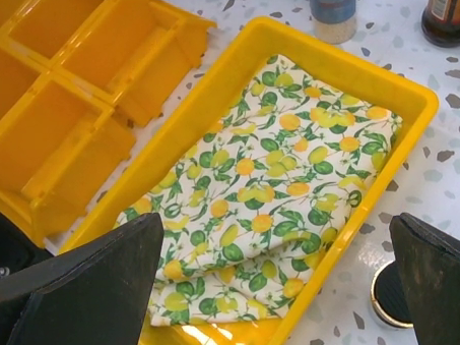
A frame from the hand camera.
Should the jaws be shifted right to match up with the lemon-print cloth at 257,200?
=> No
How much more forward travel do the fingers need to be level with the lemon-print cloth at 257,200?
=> Approx. 6.2 inches
